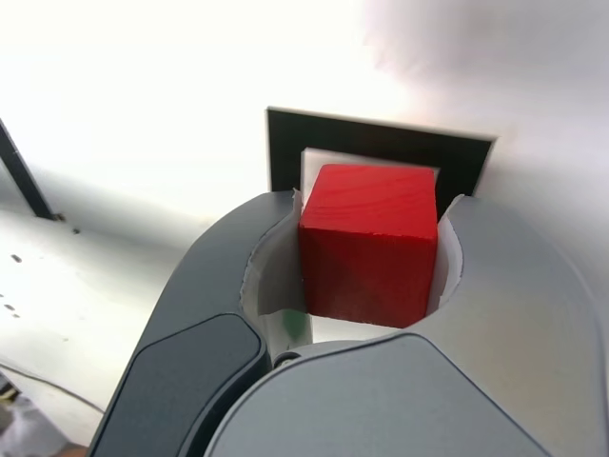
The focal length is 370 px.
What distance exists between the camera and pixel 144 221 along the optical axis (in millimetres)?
242

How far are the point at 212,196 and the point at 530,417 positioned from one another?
0.186 meters

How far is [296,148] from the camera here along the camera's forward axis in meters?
0.176

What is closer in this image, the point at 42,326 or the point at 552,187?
the point at 552,187

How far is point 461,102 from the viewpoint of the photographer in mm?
142

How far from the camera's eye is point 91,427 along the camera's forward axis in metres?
0.662

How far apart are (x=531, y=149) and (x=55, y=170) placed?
0.264m

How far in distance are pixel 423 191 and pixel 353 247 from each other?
0.101 ft

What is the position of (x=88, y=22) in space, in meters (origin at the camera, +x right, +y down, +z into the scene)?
(-0.095, -0.093, 0.165)

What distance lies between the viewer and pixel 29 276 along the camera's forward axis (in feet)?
1.123

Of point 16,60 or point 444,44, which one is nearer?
point 444,44

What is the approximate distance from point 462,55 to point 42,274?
0.369m

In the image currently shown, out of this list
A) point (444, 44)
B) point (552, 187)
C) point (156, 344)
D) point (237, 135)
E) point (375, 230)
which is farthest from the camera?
point (237, 135)

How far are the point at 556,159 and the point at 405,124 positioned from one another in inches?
2.37

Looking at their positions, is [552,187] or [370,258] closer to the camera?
[370,258]

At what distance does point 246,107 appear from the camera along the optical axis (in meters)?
0.169

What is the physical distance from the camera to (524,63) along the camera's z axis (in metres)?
0.128

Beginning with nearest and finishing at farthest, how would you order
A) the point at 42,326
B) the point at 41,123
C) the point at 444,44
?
the point at 444,44 → the point at 41,123 → the point at 42,326

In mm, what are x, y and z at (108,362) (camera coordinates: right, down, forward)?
(-222, 154, 425)

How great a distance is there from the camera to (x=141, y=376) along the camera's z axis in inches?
2.62

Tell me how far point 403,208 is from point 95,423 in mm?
733

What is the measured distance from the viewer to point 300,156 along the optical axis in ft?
0.585

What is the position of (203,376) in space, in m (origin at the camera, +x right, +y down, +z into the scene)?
(-0.017, 0.026, 0.065)
